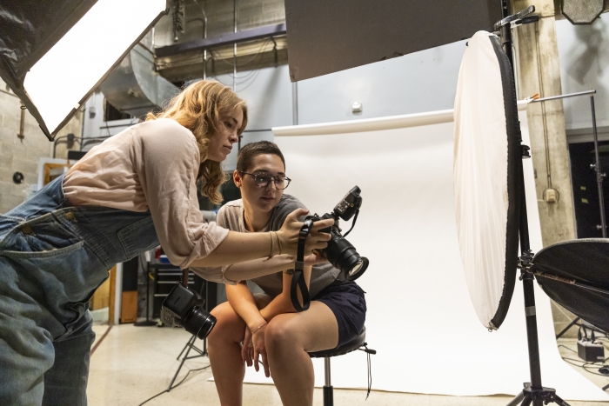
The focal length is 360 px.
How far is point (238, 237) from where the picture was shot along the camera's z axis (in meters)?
0.75

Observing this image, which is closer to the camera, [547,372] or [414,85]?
[547,372]

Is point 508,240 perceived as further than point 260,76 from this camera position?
No

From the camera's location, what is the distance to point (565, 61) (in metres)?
3.17

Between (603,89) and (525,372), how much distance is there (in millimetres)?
2549

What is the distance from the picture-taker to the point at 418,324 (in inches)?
90.0

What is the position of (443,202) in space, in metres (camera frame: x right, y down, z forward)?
(0.92, -0.01, 2.43)

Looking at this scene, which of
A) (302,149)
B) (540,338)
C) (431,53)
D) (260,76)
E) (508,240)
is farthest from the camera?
(260,76)

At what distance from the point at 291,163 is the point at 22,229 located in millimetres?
2065

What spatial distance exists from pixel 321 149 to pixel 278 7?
2.48 meters

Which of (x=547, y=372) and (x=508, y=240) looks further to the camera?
(x=547, y=372)

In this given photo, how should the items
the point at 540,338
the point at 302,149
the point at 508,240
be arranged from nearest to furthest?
the point at 508,240, the point at 540,338, the point at 302,149

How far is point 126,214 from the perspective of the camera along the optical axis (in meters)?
0.72

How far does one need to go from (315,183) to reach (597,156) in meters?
2.12

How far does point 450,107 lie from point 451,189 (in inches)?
48.8

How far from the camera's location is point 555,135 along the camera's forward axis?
3.03 m

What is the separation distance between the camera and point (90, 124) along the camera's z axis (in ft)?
15.3

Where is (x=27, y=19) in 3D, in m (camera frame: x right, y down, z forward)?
(-0.50, -0.33, 0.65)

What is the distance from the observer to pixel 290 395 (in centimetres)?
101

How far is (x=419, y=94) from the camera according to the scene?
3393 mm

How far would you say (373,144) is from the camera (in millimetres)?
2588

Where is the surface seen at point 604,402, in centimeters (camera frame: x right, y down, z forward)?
(131, 87, 159)

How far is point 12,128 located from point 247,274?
4101 mm
